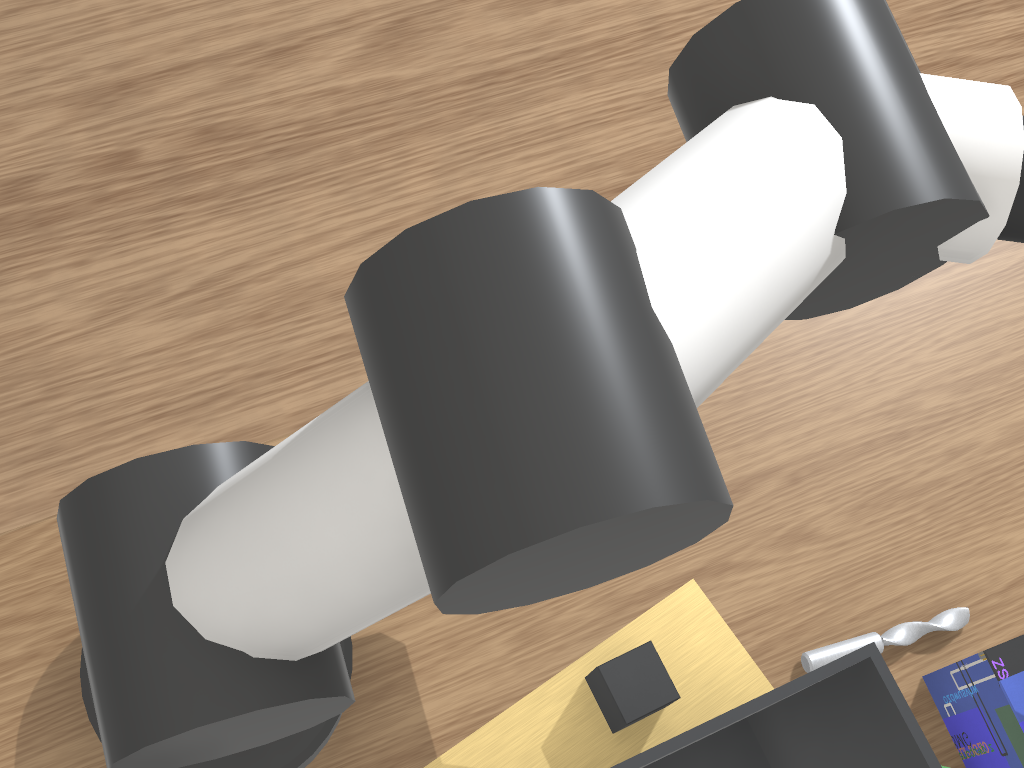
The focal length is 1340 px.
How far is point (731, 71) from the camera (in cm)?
53.5
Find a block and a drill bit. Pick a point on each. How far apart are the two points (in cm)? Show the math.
Block: pixel (632, 686), depth ~ 67.4 cm
Drill bit: pixel (890, 637), depth ~ 72.9 cm
Gap in the image plane ~ 14.6 cm
Depth gap = 72.9 - 67.4 = 5.5 cm
Total distance = sqrt(gap in the image plane**2 + depth gap**2) = sqrt(14.6**2 + 5.5**2) = 15.6 cm
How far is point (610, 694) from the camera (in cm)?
67.2
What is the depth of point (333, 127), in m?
1.766
